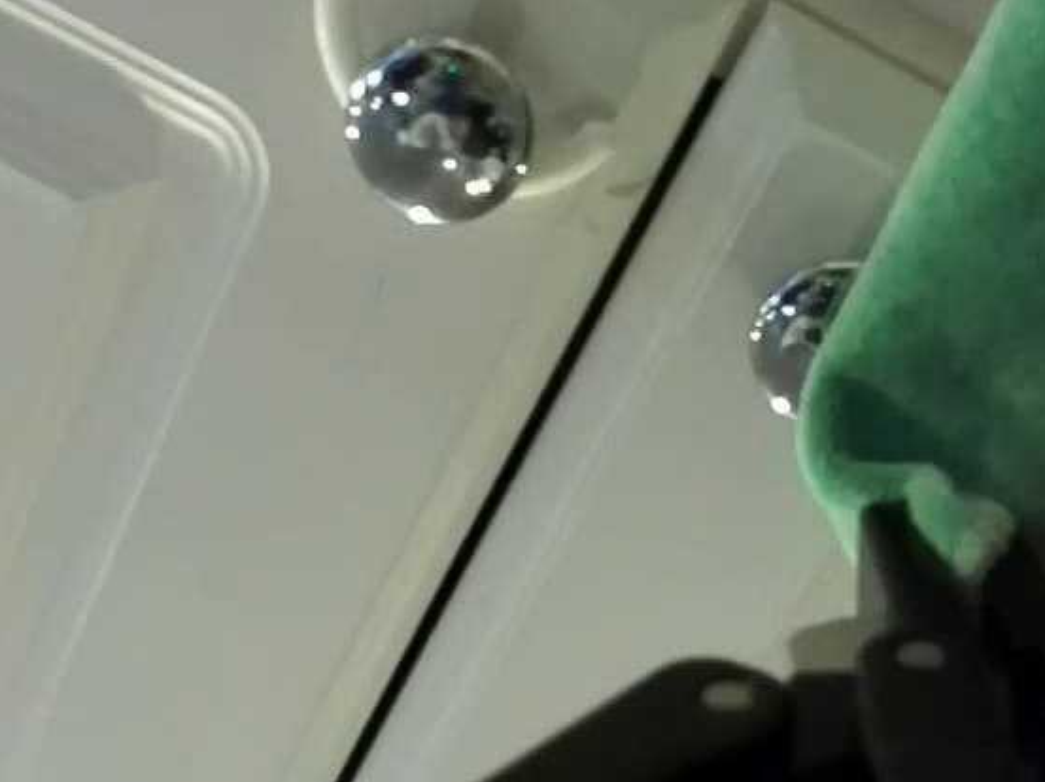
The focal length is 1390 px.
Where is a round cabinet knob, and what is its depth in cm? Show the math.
Location: (441, 129)
Opposite edges: (378, 60), (505, 200)
Size in the image = sqrt((505 - 378)^2 + (200 - 60)^2) = 189 px
True size: about 3.1 cm
Depth = focal length * true size / size in the image = 1390 * 3.1 / 189 = 22.8 cm
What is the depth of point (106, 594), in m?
0.280
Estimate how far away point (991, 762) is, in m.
0.102
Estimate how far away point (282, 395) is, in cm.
26.6
